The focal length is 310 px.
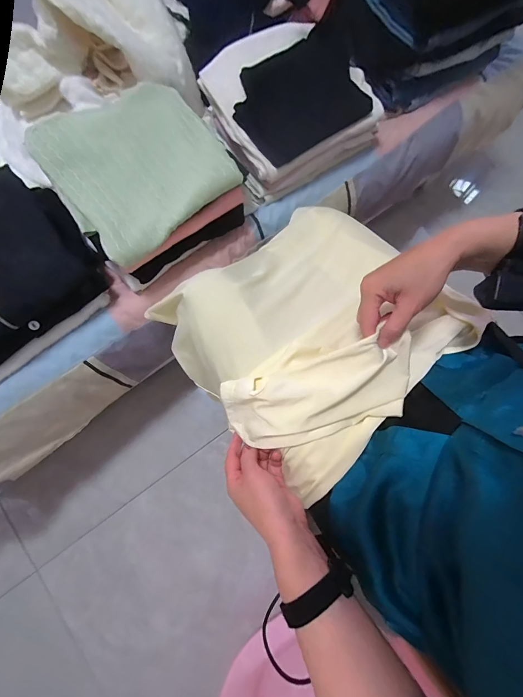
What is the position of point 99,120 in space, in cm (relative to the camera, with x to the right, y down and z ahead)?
(-25.3, -35.5, 50.4)

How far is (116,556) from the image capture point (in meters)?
0.83

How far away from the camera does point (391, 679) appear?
0.25 metres

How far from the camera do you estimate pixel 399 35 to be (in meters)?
0.60

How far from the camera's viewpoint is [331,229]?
0.51 meters

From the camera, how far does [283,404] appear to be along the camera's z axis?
0.35 meters

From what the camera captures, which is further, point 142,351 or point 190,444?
point 190,444

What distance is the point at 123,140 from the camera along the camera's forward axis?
507mm

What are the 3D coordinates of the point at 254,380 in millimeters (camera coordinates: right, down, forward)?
(-8, 38, 369)

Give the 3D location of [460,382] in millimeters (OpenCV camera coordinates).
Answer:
(215, 38, 335)

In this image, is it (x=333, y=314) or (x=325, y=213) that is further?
(x=325, y=213)

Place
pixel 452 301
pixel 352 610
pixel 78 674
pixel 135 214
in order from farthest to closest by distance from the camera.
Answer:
pixel 78 674 > pixel 135 214 > pixel 452 301 > pixel 352 610

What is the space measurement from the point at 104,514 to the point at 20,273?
0.69m

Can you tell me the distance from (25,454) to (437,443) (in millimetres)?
712

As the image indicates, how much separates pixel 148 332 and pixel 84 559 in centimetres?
69.1

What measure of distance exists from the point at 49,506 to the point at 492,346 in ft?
3.60

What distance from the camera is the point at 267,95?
0.56 m

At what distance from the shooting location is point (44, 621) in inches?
31.43

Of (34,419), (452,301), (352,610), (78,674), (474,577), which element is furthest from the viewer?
(78,674)

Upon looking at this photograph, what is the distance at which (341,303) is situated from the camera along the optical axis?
43.5cm

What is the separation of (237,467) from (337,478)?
0.12m

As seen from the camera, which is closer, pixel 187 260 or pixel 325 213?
pixel 325 213

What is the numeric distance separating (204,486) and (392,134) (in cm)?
97.7
